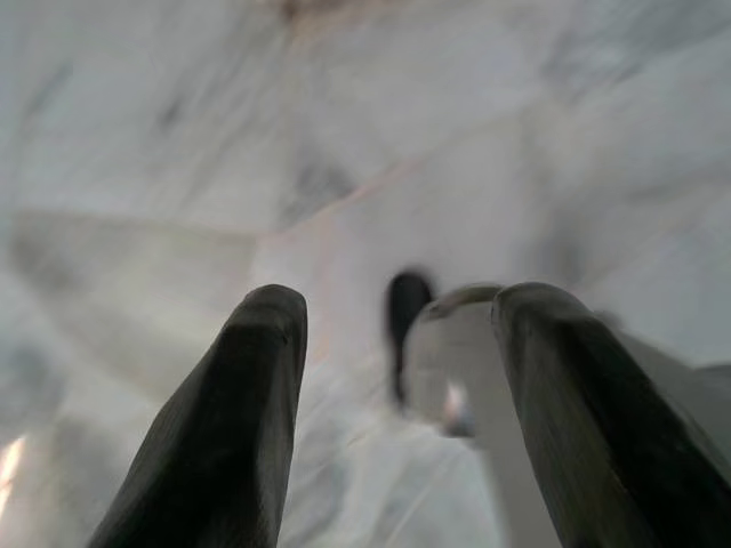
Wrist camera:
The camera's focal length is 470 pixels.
what depth is the surface at [289, 434] at
75 millimeters.
How far away from the viewer does the surface at [308, 485] sit?
655 millimeters.
Say the depth of the surface at [522, 312].
87 millimeters.
How far away does the surface at [339, 283] sit from the point where this was shot?
635 millimeters.
How far off is the surface at [266, 51] from whoever took this picture?
616 millimeters.
Estimate the camera's range to the surface at [168, 129].
630 millimeters.
